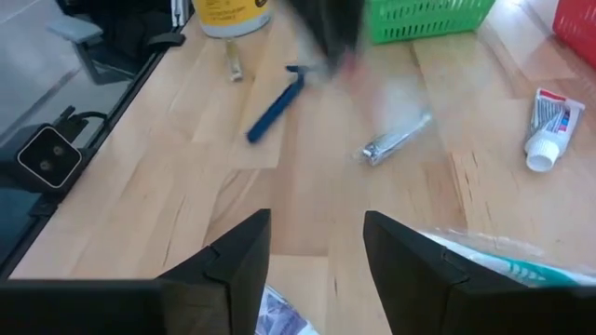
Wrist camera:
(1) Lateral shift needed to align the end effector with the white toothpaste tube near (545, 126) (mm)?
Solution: Right 177 millimetres
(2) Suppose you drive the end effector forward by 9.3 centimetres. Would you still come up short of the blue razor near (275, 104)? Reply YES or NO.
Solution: YES
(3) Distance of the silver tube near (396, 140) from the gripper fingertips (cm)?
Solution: 16.2 centimetres
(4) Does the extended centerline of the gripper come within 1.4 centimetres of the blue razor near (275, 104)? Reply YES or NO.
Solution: NO
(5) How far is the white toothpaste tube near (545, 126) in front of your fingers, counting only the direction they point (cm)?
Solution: 12.7 centimetres
